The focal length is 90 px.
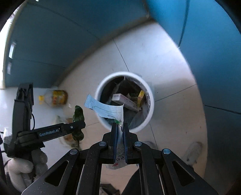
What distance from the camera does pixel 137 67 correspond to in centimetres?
57.9

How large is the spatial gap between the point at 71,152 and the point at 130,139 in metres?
0.056

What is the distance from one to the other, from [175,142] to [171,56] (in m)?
0.558

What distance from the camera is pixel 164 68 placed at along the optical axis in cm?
51.1

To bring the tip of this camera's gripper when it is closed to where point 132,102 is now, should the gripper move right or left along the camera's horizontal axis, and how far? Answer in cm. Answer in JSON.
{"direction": "right", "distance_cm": 5.6}

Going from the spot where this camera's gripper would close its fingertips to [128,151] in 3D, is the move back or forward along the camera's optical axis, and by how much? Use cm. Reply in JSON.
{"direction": "back", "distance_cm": 5.8}

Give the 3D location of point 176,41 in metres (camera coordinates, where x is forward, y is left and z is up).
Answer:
(0.375, -0.306, 0.334)

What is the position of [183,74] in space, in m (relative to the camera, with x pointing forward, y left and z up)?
(0.463, -0.379, 0.165)

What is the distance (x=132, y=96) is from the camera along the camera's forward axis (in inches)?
19.31

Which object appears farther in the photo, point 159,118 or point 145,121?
point 159,118

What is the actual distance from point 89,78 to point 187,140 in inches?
34.56

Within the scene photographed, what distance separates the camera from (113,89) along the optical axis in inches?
17.25

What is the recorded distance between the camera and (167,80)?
1.674ft

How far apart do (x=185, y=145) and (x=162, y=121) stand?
0.255 m

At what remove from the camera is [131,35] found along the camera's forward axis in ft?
1.874

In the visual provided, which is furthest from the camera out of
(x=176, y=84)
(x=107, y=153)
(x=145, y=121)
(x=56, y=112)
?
(x=56, y=112)

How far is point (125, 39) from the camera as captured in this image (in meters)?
0.593

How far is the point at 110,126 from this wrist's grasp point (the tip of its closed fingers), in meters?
0.266

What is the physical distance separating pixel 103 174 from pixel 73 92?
91.7 cm

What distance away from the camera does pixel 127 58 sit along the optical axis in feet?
1.974

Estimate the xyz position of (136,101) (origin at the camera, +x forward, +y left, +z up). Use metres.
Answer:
(0.491, -0.080, 0.000)

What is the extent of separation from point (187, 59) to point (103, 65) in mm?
583

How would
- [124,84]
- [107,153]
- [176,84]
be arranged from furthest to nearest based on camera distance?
1. [176,84]
2. [124,84]
3. [107,153]

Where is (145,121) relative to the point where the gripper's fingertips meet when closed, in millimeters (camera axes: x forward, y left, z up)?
(199, -90, -32)

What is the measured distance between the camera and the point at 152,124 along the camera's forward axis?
56.6cm

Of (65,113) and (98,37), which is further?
(65,113)

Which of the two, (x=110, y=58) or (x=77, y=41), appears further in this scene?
(x=110, y=58)
